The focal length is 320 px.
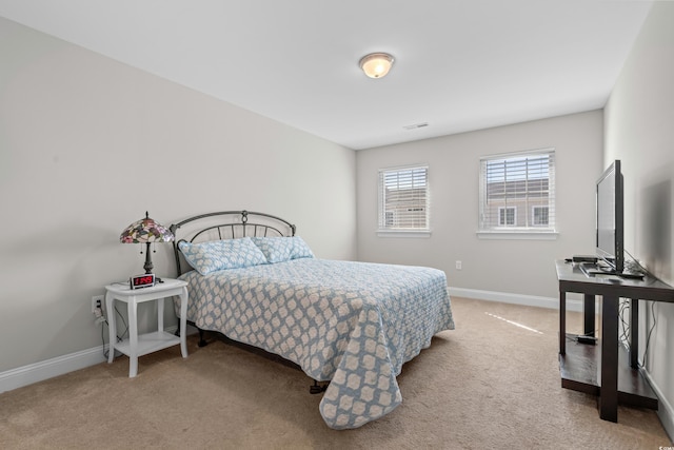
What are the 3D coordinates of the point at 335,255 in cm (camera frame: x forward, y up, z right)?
(512, -49, -3)

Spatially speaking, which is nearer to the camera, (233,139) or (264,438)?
(264,438)

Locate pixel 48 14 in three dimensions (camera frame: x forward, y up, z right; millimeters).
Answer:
(2053, 1347, -1842)

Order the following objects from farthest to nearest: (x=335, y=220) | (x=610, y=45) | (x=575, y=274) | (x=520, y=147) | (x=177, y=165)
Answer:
(x=335, y=220), (x=520, y=147), (x=177, y=165), (x=610, y=45), (x=575, y=274)

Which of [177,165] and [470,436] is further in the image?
[177,165]

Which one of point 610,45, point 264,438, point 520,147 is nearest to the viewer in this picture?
point 264,438

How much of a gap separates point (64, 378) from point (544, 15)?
4.06 meters

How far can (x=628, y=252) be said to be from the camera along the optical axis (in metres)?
2.51

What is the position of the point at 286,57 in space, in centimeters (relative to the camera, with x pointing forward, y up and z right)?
(253, 132, -39)

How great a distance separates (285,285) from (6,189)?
1.94 metres

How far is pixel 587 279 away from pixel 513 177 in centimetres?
277

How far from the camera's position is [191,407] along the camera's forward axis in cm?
193

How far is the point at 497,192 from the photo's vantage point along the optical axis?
4.36 metres

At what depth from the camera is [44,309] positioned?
2281mm

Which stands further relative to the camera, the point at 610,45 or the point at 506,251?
the point at 506,251

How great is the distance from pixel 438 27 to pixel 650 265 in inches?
81.0

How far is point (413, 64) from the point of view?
2.65 m

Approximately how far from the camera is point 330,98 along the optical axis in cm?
335

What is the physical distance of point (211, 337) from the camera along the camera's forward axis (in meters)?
3.08

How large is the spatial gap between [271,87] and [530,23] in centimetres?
215

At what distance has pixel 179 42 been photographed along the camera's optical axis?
7.70ft

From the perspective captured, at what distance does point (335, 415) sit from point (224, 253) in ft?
6.18

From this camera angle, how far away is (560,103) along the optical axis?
3.51 m
